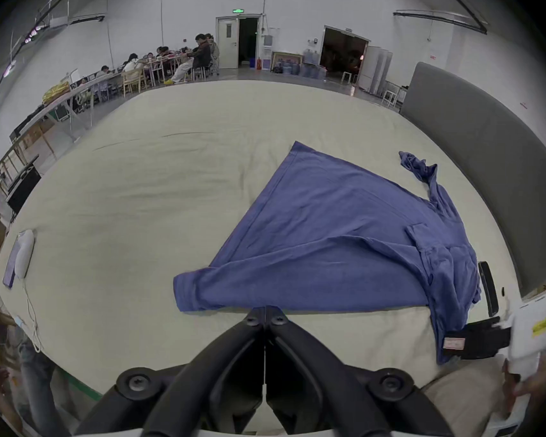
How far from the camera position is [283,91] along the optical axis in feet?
2.62

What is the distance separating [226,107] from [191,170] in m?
0.39

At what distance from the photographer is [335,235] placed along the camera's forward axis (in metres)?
0.26

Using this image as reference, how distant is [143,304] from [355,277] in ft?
0.90

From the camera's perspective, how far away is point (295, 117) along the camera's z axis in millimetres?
542

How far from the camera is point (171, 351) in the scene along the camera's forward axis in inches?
5.66

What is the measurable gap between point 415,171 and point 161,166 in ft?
2.20

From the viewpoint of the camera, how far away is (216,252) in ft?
0.74

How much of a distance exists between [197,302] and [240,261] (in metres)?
0.07

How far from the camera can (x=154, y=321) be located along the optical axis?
16.0cm

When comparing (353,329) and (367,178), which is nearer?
(353,329)

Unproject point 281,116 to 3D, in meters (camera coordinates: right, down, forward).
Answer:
(0.030, -0.329, 0.533)

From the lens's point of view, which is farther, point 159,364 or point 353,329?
point 353,329

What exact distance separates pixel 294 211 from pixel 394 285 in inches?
7.49

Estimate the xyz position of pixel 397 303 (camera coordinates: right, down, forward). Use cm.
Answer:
(18.0, 11.8, 20.2)

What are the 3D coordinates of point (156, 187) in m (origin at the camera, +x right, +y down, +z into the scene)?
(-0.212, -0.060, 0.287)

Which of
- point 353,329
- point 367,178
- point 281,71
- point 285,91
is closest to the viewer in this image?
point 353,329

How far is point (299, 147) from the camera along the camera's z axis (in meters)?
0.40

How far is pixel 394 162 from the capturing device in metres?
0.45

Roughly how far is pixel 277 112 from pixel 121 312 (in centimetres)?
65.6

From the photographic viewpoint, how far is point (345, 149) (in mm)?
441

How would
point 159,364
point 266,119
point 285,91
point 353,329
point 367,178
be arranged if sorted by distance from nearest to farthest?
1. point 159,364
2. point 353,329
3. point 367,178
4. point 266,119
5. point 285,91
